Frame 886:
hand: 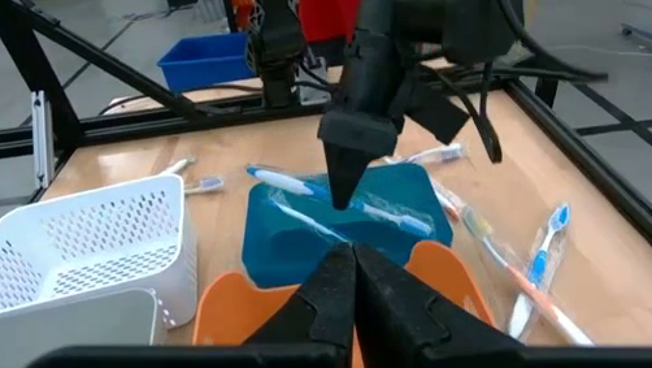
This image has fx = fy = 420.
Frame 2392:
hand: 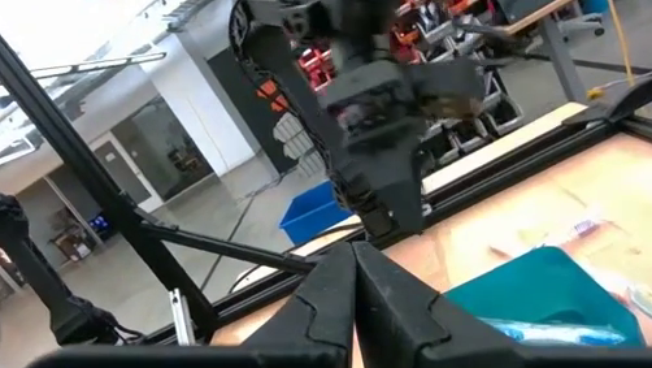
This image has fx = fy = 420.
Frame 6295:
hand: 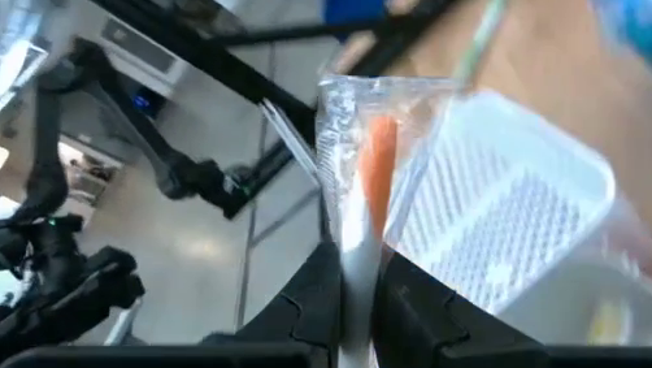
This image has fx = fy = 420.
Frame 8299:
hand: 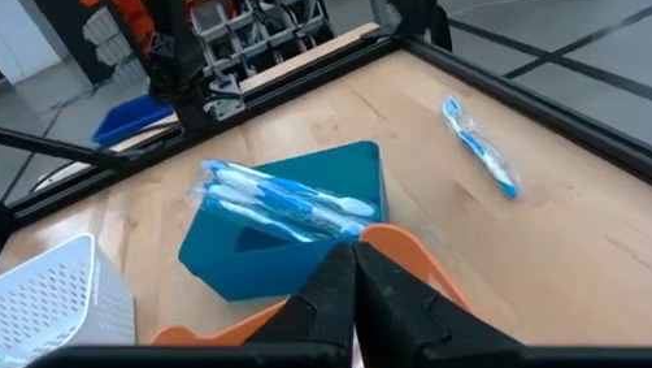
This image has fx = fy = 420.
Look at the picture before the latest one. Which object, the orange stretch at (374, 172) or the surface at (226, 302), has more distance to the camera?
the surface at (226, 302)
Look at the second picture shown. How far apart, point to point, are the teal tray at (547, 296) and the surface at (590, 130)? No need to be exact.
roughly 36 centimetres
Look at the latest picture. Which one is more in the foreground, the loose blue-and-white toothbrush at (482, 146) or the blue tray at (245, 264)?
the blue tray
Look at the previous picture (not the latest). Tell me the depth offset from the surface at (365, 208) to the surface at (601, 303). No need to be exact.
roughly 18 centimetres
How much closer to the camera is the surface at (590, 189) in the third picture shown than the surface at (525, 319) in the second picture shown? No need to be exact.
9 centimetres
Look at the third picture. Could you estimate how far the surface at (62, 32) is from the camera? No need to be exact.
roughly 473 centimetres
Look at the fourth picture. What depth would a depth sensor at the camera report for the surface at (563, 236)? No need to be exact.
roughly 34 centimetres
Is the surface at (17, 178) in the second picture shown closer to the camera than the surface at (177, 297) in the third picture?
no
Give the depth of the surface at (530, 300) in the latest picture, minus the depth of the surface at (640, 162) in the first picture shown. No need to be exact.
-153 centimetres
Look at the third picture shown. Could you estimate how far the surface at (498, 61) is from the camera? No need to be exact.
roughly 45 centimetres
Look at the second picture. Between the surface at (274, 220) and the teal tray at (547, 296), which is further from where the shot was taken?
the surface at (274, 220)
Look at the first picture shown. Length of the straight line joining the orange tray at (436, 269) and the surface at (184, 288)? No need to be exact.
roughly 22 centimetres
